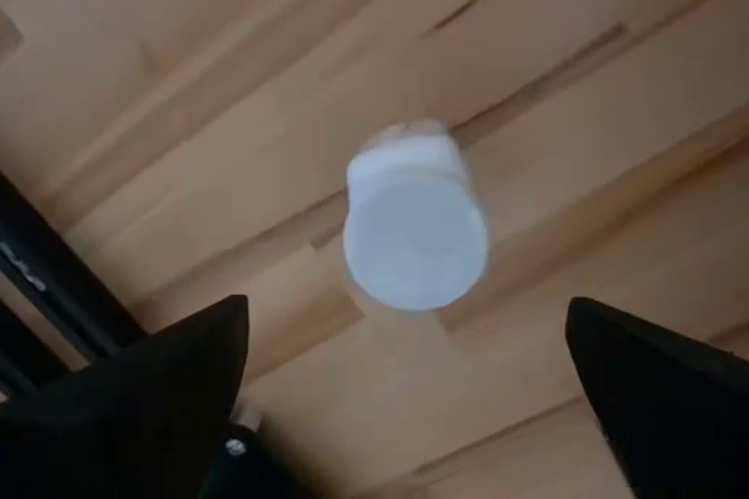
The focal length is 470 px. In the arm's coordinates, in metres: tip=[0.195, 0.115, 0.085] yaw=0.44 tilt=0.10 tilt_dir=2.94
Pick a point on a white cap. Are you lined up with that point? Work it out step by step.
White cap: at (416, 238)
Going straight down, the gripper lands at: (419, 291)
Error right in the picture ≈ -0.001 m
Error up in the picture ≈ 0.015 m
Picture right, in the arm's axes = (cos(yaw), sin(yaw)) = (cos(0.44), sin(0.44)) = (0.905, 0.426)
Picture up, in the arm's axes = (-sin(yaw), cos(yaw)) = (-0.426, 0.905)
Move = error right · picture right + error up · picture up = -0.001 · (0.905, 0.426) + 0.015 · (-0.426, 0.905) = (-0.007, 0.013) m
New position = tip + move = (0.195, 0.115) + (-0.007, 0.013) = (0.188, 0.128) m
Distance to move = √((-0.007)² + 0.013²) = 0.015 m
Lined up (within 0.02 m)? 0.015 < 0.02, so yes
